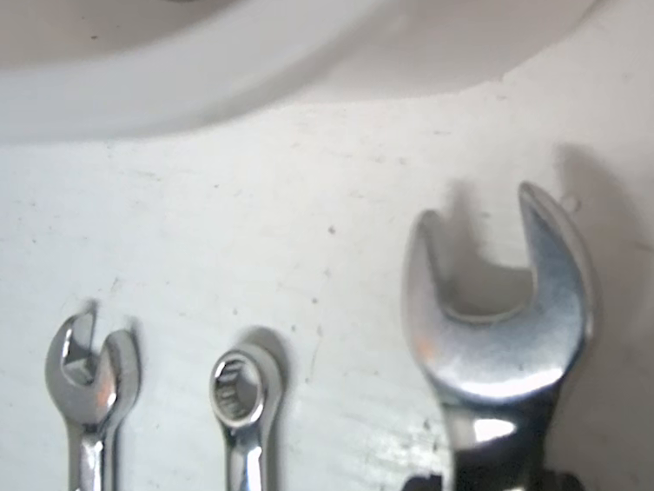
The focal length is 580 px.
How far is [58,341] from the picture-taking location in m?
0.147

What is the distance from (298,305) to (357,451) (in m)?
0.027

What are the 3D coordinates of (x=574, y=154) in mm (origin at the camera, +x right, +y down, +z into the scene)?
(39, -13, 86)

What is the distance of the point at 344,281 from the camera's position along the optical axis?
112 millimetres

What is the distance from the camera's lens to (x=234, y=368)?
12.2cm

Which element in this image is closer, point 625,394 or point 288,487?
point 625,394

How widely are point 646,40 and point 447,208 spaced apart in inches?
1.62

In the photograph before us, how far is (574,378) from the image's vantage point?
0.282ft

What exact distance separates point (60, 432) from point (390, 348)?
0.287ft

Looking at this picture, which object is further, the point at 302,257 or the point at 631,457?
the point at 302,257

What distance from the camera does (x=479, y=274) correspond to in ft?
0.317

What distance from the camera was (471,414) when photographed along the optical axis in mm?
91

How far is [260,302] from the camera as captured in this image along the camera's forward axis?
123 mm

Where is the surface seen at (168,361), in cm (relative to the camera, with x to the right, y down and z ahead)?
(-3.1, 2.2, 13.8)

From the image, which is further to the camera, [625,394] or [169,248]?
[169,248]

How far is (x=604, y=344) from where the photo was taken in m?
0.086

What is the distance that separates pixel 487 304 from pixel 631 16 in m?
0.049

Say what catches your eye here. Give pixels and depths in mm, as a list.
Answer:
- large wrench (498, 324): 88 mm
